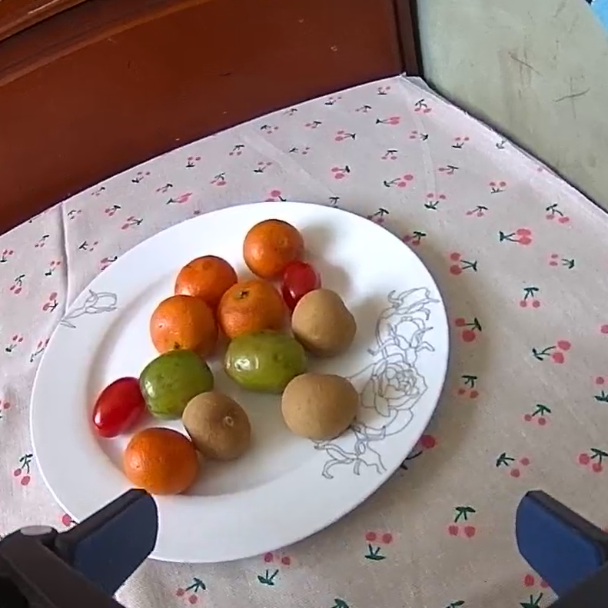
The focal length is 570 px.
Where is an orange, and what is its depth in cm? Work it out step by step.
Location: (161, 460)
Opposite edges: (161, 427), (161, 494)
Size in the image = 494 - 427 = 67 px
Actual size ~ 2.6 cm
Distance from the camera = focal length * actual size / size in the image = 570 * 2.6 / 67 = 22.1 cm
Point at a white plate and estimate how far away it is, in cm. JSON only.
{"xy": [251, 505], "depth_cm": 21.3}
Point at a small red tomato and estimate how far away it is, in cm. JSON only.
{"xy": [119, 408], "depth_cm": 24.0}
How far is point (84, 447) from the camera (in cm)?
24.0
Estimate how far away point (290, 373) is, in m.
0.235
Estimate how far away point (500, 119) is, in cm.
35.2
